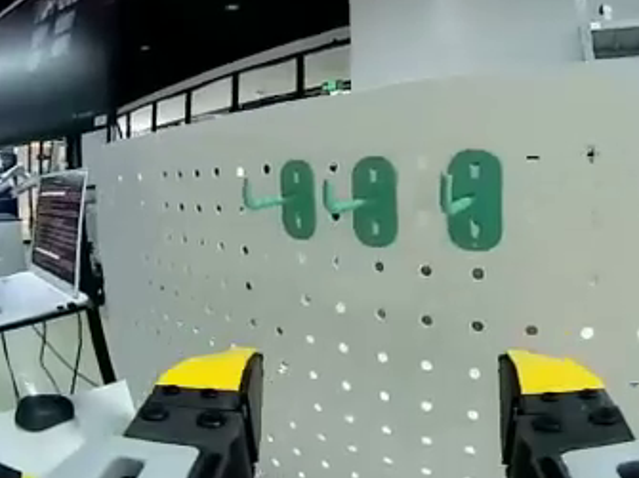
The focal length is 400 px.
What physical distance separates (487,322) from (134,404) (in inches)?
19.59

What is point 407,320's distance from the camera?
7.84 inches

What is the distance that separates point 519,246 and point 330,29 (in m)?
3.79

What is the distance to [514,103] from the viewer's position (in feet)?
0.49

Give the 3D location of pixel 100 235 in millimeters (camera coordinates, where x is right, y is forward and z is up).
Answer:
(-276, 456, -6)

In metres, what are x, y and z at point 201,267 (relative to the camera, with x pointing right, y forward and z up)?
(-0.092, 0.306, -0.024)

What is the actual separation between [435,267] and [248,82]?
451.0 centimetres

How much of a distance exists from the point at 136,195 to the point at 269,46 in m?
4.02

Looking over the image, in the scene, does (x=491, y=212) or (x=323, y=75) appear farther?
(x=323, y=75)

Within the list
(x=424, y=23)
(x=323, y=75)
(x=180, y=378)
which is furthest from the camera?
(x=323, y=75)

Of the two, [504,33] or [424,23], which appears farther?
[424,23]

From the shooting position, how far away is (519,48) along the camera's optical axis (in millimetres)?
2127

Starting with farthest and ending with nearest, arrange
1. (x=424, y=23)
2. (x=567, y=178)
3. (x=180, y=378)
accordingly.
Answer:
(x=424, y=23)
(x=567, y=178)
(x=180, y=378)

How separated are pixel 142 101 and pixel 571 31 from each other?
18.783 feet

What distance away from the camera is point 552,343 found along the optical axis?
0.15m

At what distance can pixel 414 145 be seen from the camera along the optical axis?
7.12 inches

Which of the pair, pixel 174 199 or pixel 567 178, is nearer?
pixel 567 178

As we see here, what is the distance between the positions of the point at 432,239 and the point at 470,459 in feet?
0.42

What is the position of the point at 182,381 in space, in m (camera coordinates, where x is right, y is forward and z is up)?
(-0.033, 0.090, -0.035)

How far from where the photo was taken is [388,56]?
264.6 cm

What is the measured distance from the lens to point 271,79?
404.0 cm

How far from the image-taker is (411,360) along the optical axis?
0.20m

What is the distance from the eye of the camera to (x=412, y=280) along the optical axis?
0.634 ft
